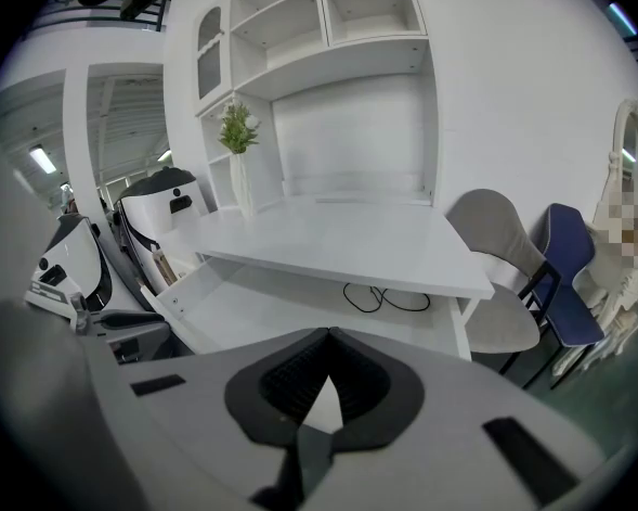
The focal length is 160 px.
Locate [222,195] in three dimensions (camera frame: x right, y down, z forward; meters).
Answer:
(-0.521, -0.316, 0.788)

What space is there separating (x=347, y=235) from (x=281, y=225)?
191 mm

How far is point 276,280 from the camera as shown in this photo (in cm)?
42.8

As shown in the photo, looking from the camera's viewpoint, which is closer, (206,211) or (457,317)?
(457,317)

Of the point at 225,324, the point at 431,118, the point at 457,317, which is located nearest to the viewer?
the point at 457,317

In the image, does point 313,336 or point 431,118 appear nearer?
point 313,336

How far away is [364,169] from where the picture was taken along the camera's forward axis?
657mm

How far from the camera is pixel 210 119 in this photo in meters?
0.603

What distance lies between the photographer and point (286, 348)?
0.261ft

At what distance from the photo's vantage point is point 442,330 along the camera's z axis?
0.659 ft

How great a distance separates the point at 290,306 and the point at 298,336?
26.3 cm

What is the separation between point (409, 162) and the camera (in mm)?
564

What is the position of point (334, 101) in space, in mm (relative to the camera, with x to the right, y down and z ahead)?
(56, -667, 548)

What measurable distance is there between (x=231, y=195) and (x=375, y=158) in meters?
0.775

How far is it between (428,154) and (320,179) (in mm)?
486

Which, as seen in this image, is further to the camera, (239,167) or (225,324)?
(239,167)

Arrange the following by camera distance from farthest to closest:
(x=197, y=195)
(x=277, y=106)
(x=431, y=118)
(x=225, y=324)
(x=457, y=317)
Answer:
(x=197, y=195)
(x=277, y=106)
(x=431, y=118)
(x=225, y=324)
(x=457, y=317)

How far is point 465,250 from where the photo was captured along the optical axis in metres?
0.216

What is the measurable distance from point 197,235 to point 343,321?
1.624ft

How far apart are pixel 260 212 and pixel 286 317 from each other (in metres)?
0.419

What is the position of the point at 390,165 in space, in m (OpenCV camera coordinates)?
(0.300, -0.383, 0.604)

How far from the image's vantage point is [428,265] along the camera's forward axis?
0.202 metres

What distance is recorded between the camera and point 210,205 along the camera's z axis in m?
1.181
